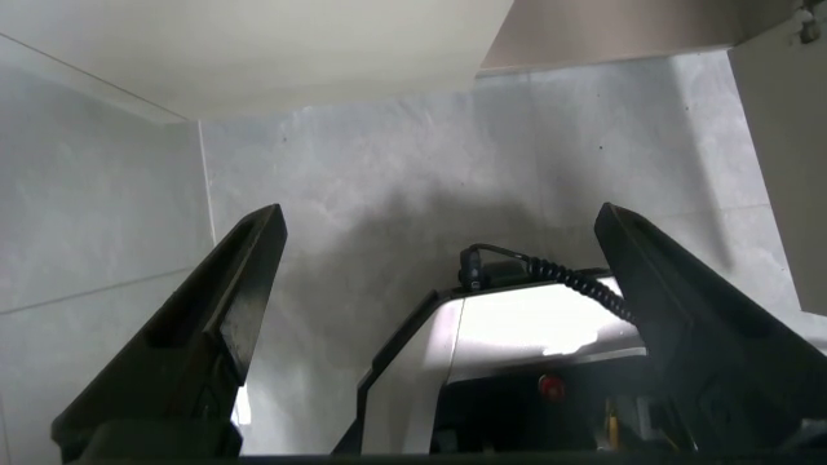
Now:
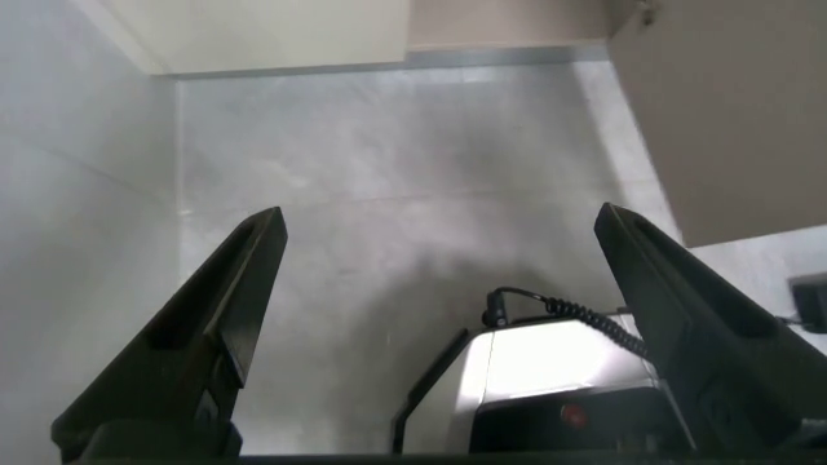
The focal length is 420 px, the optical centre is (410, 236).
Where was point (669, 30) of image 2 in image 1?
out of view
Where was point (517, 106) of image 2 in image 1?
[599, 119]
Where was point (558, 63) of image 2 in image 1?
[654, 61]
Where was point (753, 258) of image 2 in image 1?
out of view
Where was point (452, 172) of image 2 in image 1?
[519, 205]
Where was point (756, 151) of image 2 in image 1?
out of view
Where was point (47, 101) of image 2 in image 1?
[55, 236]
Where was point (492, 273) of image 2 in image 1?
hidden
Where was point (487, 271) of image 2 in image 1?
hidden
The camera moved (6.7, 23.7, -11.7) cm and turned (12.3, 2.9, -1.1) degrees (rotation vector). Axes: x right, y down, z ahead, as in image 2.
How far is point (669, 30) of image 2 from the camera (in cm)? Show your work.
In image 1: out of view, so can't triangulate
Depth by eye ≈ 63.6 cm
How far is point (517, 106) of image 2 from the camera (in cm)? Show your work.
In image 1: (599, 119)
Lens distortion: small
Corrected for the turn = (599, 119) rotated by (-12.3, -2.9, 1.1) degrees = (569, 217)
Shift in y = 217 - 106 = 111 px
Pixels from centre = 217 - 236 = -19 px
Depth = (focal length * move down - pixels from centre * move ahead) / shift = (420 * 23.7 - (-19) * (-11.7)) / 111 = (9954 - 222.3) / 111 = 9731.7 / 111 = 87.7 cm
